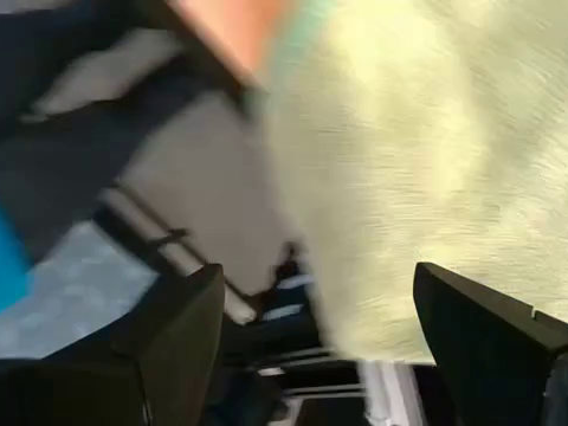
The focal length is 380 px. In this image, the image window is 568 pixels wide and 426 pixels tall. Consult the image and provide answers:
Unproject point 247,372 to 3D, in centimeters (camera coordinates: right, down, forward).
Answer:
(-3.9, 17.5, 42.0)

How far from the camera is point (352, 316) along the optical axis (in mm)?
175

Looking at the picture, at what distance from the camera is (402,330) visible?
0.555 ft

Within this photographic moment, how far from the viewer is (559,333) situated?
0.065 meters

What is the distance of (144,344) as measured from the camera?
0.062 metres

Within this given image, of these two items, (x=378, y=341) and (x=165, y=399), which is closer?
(x=165, y=399)

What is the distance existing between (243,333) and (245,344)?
13 mm

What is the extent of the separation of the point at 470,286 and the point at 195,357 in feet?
0.207

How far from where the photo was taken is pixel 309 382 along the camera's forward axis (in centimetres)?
42.5

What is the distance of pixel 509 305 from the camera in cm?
7.7

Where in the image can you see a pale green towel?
(458, 166)

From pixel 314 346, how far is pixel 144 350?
32.9 cm

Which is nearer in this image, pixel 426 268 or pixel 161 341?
pixel 161 341

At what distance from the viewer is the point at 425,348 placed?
171 mm

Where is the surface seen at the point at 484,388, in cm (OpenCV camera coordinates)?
(3.9, 3.5, 7.4)

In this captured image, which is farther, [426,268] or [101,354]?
[426,268]

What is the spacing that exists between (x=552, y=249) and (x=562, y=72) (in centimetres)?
6.6

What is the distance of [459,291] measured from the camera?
8.3cm
